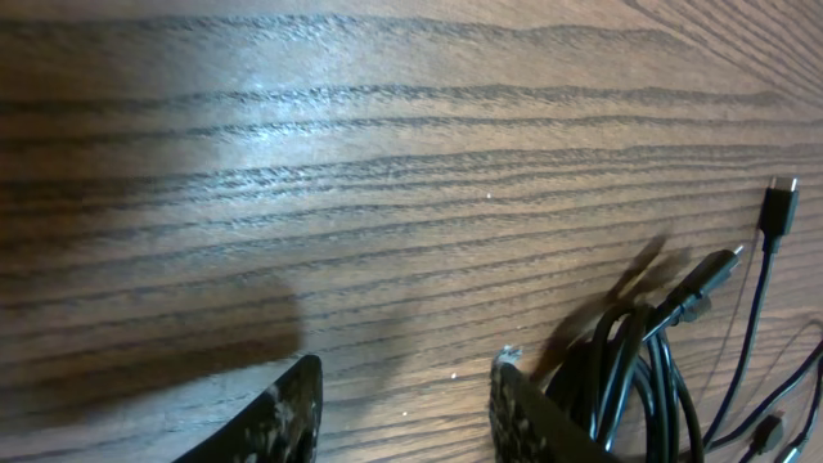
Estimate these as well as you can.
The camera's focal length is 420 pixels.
Prompt: how far ahead along the gripper direction is the silver connector @ column 785, row 184
A) 14.3 centimetres
B) 6.6 centimetres
Response: A

Prompt: quick check: the silver connector @ column 785, row 184 left or right of the tool tip
A) right
B) left
Response: A

